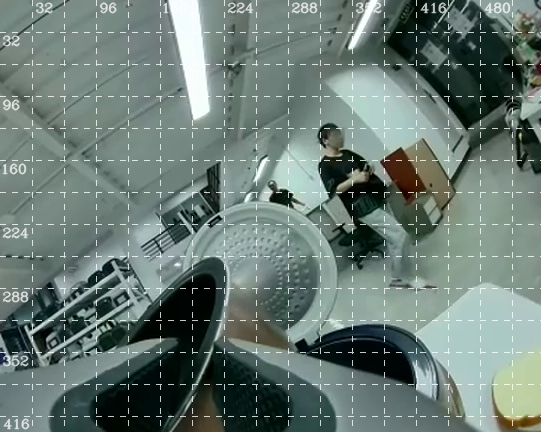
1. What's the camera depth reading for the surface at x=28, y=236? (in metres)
1.53m.
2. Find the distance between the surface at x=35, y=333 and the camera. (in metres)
1.58m.
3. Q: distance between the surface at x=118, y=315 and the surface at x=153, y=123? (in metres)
2.53m.
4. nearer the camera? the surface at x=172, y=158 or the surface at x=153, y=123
The surface at x=153, y=123.
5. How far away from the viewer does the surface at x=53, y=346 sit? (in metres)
1.66m.
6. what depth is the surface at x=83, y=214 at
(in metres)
2.16m.
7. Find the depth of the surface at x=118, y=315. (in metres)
2.12m.
